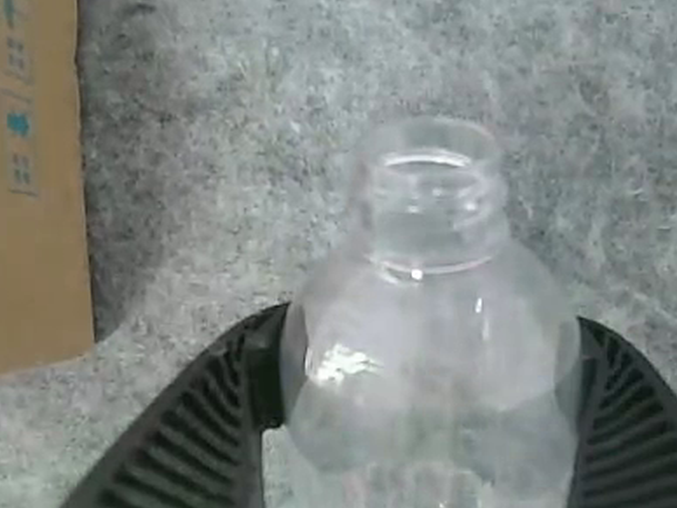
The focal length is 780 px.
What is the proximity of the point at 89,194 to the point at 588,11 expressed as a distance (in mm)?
129

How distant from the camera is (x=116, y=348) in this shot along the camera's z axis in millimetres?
197

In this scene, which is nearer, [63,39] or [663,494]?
[663,494]

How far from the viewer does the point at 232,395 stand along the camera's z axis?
4.51 inches

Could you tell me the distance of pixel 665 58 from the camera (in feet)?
0.587

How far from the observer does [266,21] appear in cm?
19.5

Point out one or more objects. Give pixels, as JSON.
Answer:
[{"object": "uncapped bottle", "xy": [426, 295]}]

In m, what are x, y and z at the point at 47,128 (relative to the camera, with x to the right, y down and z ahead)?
(-0.062, -0.027, 0.178)

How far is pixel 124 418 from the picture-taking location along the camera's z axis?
0.196 metres

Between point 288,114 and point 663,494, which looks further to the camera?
point 288,114

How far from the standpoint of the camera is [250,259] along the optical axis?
7.60 inches

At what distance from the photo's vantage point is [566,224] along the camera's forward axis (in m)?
0.181

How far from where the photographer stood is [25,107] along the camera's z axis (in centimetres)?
16.9

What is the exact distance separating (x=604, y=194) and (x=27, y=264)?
125mm

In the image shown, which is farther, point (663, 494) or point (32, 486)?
point (32, 486)

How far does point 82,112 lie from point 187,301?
0.175 ft

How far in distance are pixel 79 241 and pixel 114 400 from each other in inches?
1.53

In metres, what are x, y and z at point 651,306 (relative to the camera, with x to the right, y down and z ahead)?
(0.073, 0.012, 0.178)
